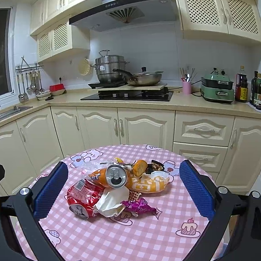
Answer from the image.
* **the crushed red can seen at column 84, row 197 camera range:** 297 millimetres
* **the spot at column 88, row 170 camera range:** 372 millimetres
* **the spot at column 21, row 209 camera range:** 46 millimetres
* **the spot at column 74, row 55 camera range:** 1551 millimetres
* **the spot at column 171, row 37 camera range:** 1082 millimetres
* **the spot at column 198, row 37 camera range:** 937 millimetres
